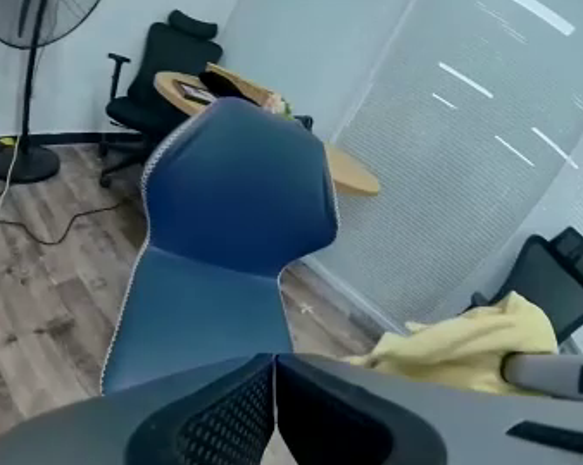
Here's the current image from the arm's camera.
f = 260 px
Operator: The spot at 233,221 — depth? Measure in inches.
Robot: Roughly 22.8 inches.
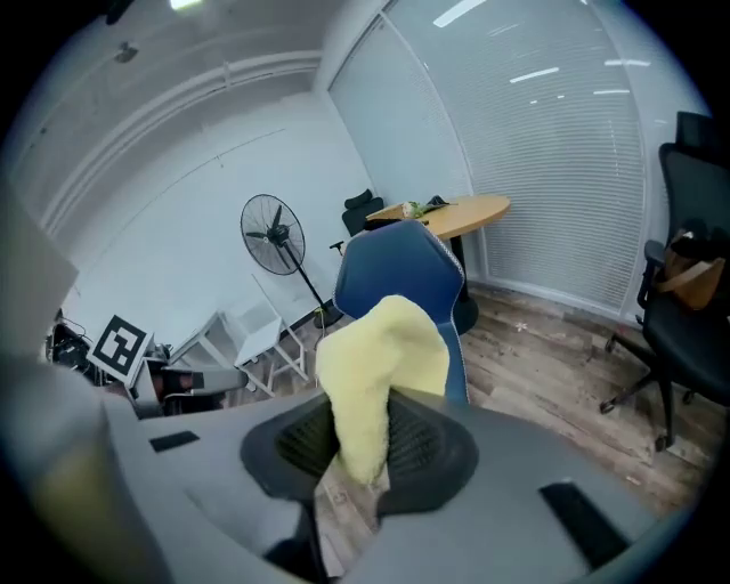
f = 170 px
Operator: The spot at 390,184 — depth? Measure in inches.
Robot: Roughly 60.9 inches.
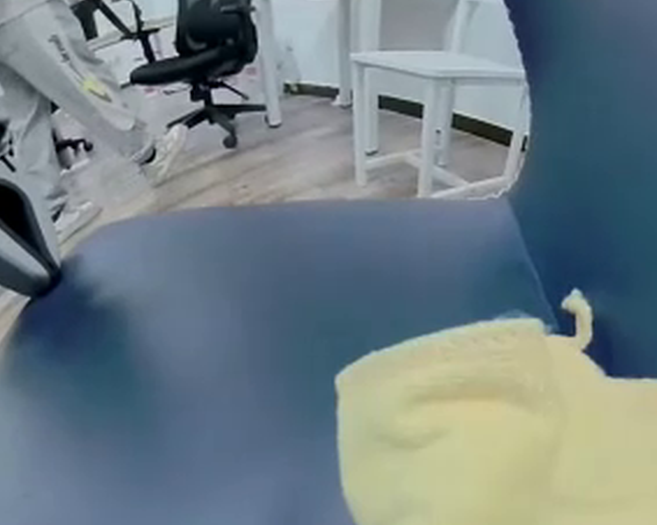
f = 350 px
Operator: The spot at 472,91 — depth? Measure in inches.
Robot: Roughly 64.2 inches.
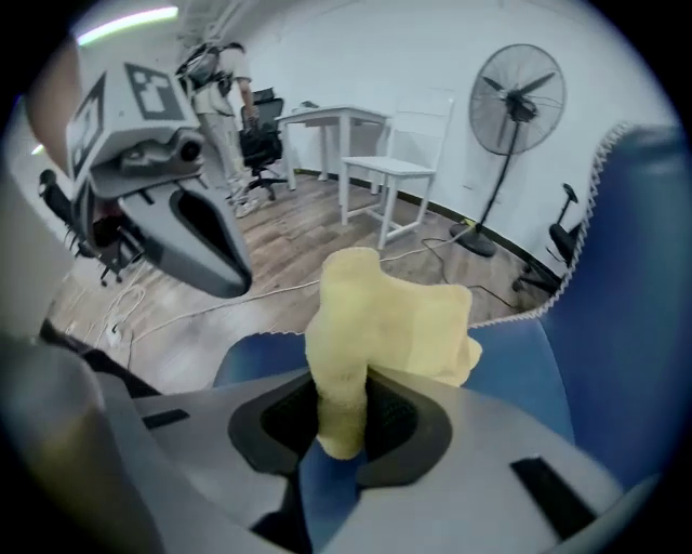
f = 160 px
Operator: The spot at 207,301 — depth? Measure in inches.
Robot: Roughly 24.4 inches.
